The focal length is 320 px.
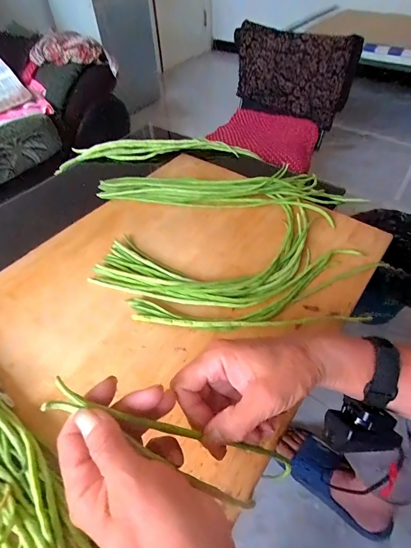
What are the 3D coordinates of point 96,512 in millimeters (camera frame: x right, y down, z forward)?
(-67, 147, 194)

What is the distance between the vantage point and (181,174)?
733 millimetres

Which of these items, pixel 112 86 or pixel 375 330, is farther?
pixel 112 86

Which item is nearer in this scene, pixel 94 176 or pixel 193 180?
pixel 193 180

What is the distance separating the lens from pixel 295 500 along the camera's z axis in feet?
2.288

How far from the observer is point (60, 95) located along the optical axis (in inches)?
43.92

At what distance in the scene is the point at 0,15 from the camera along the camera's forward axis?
1.193m

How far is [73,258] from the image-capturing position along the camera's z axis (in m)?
0.540

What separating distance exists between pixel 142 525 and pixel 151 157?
0.754 meters

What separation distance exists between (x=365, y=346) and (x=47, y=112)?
1.203 meters

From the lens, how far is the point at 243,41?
3.608 feet

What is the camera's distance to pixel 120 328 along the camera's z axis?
45.2 centimetres

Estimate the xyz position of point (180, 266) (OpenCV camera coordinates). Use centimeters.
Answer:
(-4.2, -1.2, 52.7)

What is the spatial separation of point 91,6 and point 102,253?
1.549 meters

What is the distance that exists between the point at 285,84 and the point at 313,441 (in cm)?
111.5

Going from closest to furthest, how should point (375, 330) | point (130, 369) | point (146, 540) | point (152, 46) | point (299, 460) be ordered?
point (146, 540) < point (130, 369) < point (299, 460) < point (375, 330) < point (152, 46)

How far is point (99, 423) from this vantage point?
0.739 feet

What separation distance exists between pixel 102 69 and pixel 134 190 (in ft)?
2.572

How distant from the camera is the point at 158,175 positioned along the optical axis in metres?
0.745

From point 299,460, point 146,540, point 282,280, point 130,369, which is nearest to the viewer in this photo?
point 146,540

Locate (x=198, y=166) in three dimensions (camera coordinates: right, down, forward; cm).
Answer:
(-1.5, -24.6, 71.8)

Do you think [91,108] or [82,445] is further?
[91,108]

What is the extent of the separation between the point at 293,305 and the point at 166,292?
189 millimetres
